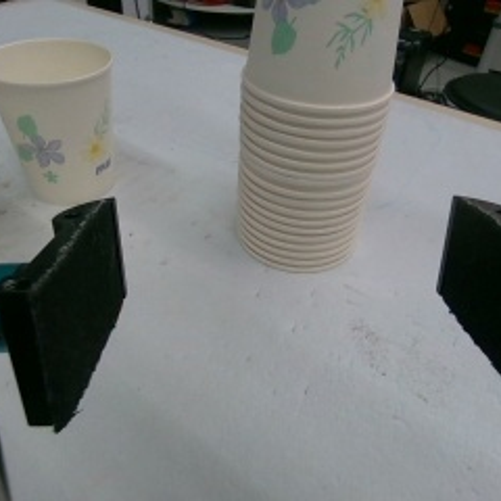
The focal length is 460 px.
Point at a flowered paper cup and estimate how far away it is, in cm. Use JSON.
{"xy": [322, 40], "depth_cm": 17.5}
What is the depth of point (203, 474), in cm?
16.5
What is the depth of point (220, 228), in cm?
27.3
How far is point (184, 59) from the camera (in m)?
0.494
